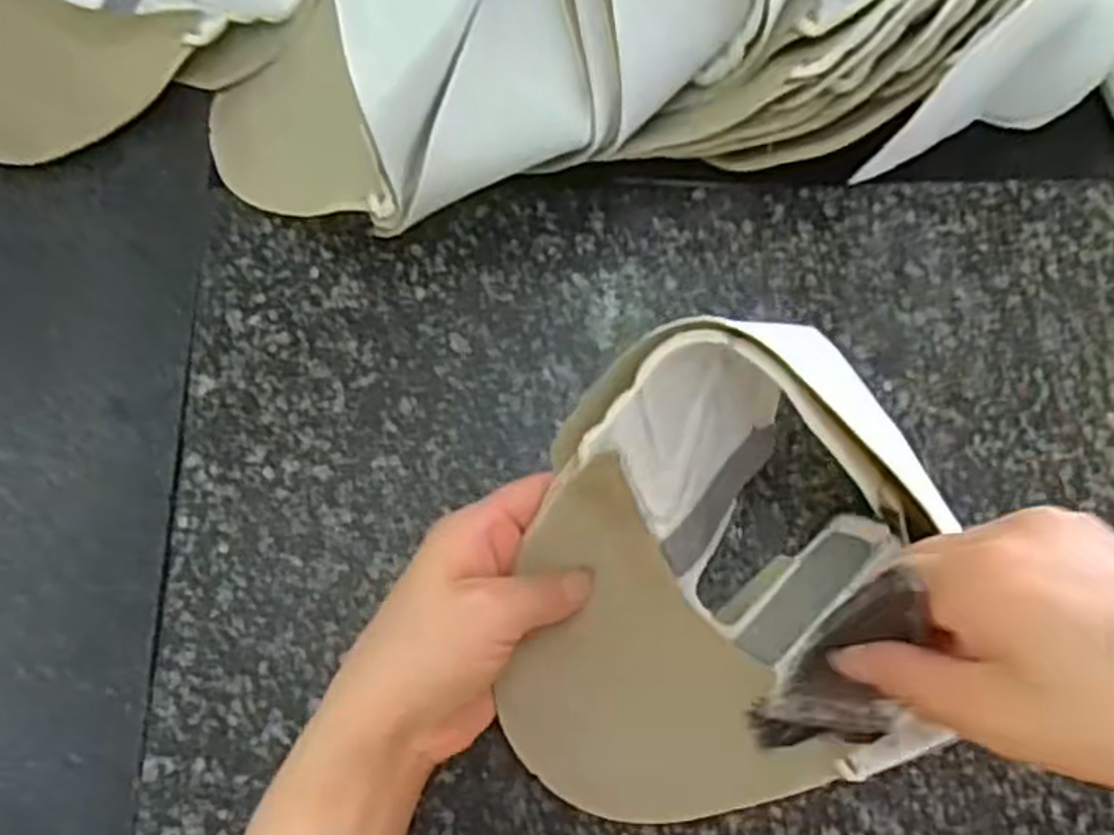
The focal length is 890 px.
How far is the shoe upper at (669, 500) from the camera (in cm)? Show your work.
Edges: (719, 316), (719, 817)
True size ≈ 19.6 cm
Size in the image = 817 − 316 = 501 px
Depth = focal length × true size / size in the image = 890 × 19.6 / 501 = 34.8 cm
